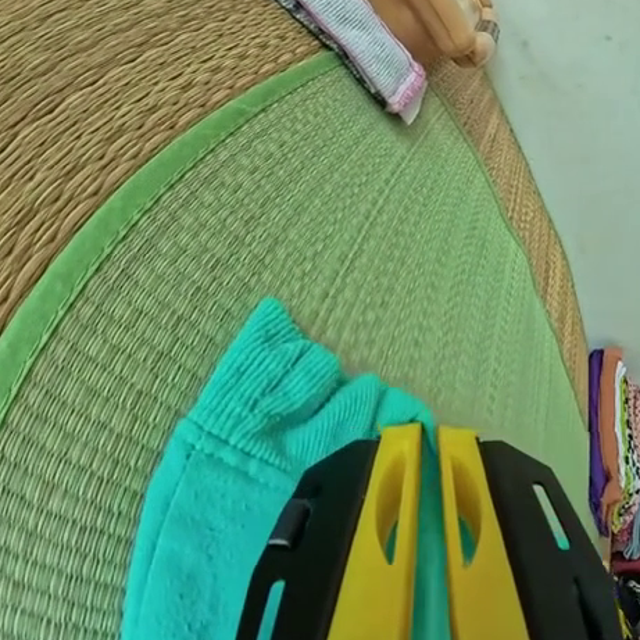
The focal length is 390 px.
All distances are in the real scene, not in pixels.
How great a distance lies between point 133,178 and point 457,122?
665mm

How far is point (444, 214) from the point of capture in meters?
0.57

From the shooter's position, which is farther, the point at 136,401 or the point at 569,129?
the point at 569,129

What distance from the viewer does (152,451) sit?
0.21 m

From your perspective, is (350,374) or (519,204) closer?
(350,374)

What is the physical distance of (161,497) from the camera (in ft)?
0.65

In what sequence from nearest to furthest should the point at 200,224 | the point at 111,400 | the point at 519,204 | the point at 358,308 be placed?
the point at 111,400 < the point at 200,224 < the point at 358,308 < the point at 519,204

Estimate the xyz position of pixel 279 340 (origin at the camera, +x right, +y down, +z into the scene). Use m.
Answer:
(-0.028, 0.014, 0.282)

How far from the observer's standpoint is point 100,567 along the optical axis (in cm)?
16.3

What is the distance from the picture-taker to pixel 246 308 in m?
0.28

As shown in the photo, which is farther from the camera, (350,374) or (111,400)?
(350,374)

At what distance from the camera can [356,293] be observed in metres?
0.38

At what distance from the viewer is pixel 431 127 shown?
0.61 m

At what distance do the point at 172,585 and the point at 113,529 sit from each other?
0.04 meters

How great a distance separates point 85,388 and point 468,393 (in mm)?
459

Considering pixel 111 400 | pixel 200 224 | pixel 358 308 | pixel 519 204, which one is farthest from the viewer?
pixel 519 204

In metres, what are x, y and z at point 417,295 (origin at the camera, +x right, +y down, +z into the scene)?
(0.113, -0.032, 0.462)

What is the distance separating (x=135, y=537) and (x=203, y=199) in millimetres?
218

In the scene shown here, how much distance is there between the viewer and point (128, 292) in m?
0.23

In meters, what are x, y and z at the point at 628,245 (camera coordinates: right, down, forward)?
(1.059, -0.352, 1.140)

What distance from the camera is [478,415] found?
515 mm

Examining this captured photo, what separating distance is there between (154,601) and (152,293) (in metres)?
0.17

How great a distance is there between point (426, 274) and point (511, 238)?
1.471ft
